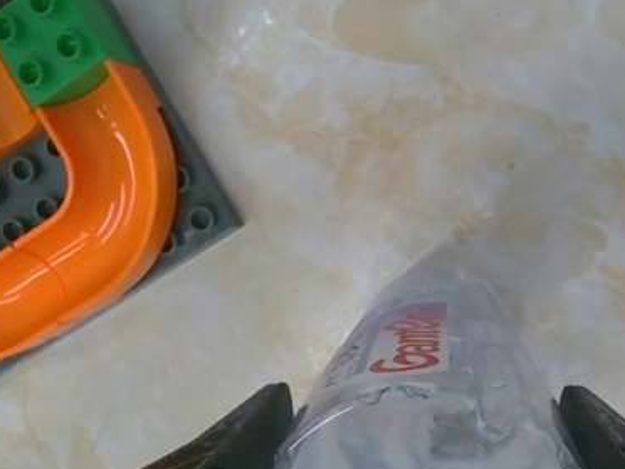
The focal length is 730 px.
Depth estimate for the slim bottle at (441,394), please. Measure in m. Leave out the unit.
0.106
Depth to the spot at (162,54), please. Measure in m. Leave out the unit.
0.277
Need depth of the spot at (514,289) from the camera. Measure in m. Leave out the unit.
0.247
